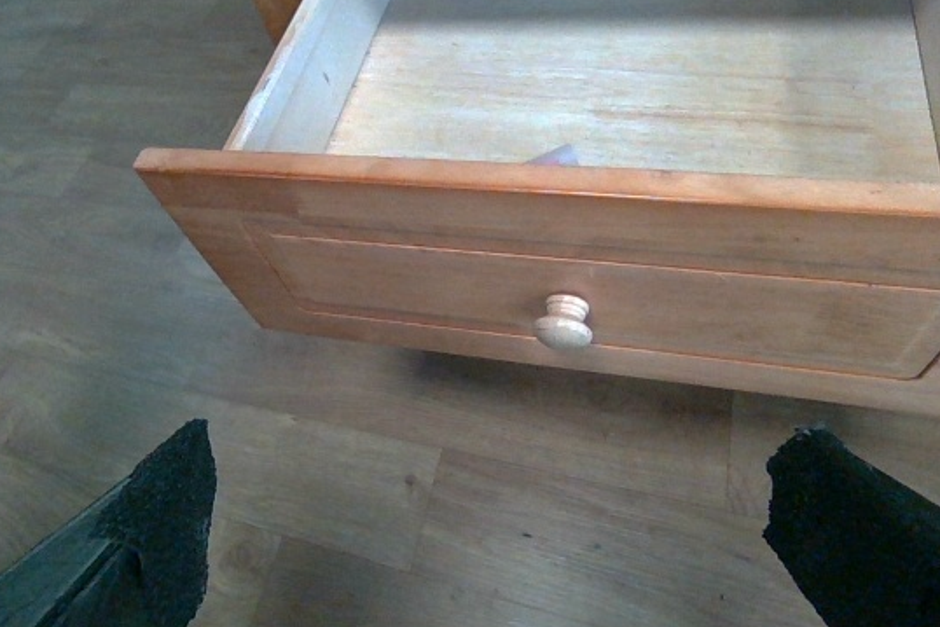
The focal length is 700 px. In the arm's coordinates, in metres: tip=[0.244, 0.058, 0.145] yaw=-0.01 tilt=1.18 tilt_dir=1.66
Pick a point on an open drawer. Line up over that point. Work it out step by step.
Open drawer: at (393, 282)
Spot straight below the gripper: below the picture
Gap right in the picture ≈ -0.059 m
Gap up in the picture ≈ 0.152 m
Picture right, in the arm's axes = (cos(yaw), sin(yaw)) = (cos(-0.01), sin(-0.01)) = (1.000, -0.010)
Picture up, in the arm's axes = (-sin(yaw), cos(yaw)) = (0.010, 1.000)
Move = gap right × picture right + gap up × picture up = -0.059 × (1.000, -0.010) + 0.152 × (0.010, 1.000) = (-0.057, 0.153) m
Target = tip + move = (0.244, 0.058) + (-0.057, 0.153) = (0.187, 0.211) m
Length of the move = √((-0.057)² + 0.153²) = 0.163 m
Lined up already (within 0.02 m)? 0.163 ≥ 0.02, so no
